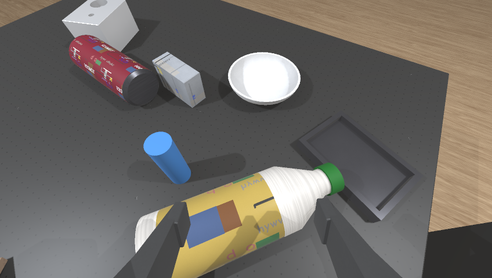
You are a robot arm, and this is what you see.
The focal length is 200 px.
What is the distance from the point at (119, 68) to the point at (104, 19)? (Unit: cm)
12.8
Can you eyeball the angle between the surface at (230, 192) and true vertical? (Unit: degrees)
60
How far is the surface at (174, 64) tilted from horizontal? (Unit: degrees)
0
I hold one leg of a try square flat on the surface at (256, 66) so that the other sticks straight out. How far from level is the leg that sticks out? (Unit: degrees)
49
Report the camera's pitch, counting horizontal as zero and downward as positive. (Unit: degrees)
58
